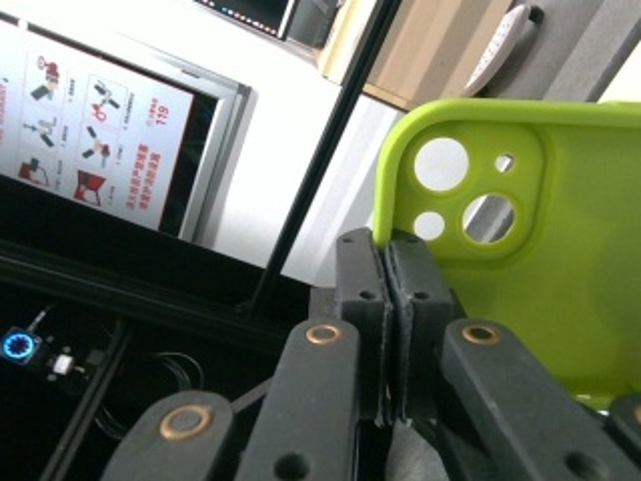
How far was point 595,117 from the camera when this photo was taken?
0.08 m

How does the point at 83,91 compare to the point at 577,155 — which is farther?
the point at 83,91

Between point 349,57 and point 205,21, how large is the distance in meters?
0.39

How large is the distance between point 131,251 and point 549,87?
1.43 m

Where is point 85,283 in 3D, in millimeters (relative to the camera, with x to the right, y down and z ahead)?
(-613, 113, 1146)

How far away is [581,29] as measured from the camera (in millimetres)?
1379

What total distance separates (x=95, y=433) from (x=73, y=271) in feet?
1.35

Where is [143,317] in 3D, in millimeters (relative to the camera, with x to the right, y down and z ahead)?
(-479, 209, 1189)

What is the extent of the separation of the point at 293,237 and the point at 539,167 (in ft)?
3.52

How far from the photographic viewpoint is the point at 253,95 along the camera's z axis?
4.077 feet

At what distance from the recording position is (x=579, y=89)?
1.31 m

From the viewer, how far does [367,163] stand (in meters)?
1.37

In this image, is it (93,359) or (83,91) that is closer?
(93,359)

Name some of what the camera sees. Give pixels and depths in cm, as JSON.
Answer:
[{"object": "lime-green phone case", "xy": [607, 261], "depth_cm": 9.7}]

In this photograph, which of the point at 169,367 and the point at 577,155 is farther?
the point at 169,367

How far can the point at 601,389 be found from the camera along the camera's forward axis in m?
0.11

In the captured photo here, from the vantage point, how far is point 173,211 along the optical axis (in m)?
1.40

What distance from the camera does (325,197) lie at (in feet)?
4.66
